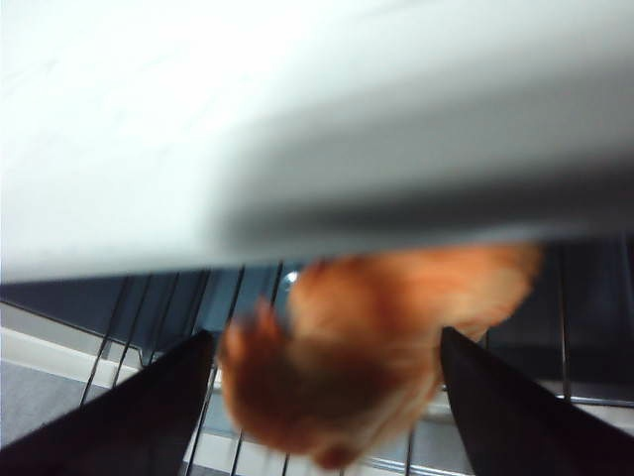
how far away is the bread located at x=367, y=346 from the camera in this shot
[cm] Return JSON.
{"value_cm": 11.5}
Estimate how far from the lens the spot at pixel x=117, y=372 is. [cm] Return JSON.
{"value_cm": 26.4}
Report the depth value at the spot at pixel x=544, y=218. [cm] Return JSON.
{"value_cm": 3.6}
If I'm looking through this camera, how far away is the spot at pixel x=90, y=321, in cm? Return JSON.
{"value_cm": 24.8}
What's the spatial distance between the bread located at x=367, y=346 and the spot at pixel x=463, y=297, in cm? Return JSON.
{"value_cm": 2.8}
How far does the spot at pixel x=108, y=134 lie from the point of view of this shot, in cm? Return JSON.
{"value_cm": 6.6}
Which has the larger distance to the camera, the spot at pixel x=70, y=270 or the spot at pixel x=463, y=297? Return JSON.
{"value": "spot at pixel x=463, y=297"}
